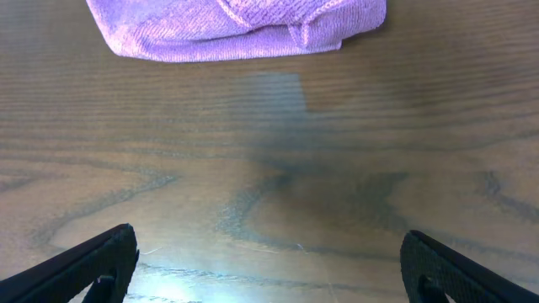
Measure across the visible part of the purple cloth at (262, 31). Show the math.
True size ≈ 20.6 cm
Edge pixels: (100, 31), (367, 31)
Size in pixels = 367 − 100 = 267 px
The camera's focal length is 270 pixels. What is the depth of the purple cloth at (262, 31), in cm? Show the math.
Distance = focal length × true size ÷ size in pixels = 270 × 20.6 ÷ 267 = 20.8 cm
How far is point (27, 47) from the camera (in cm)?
23.6
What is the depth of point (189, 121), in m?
0.206
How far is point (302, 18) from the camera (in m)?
0.181
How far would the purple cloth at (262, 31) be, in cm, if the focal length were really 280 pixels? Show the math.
Distance = focal length × true size ÷ size in pixels = 280 × 20.6 ÷ 267 = 21.6 cm
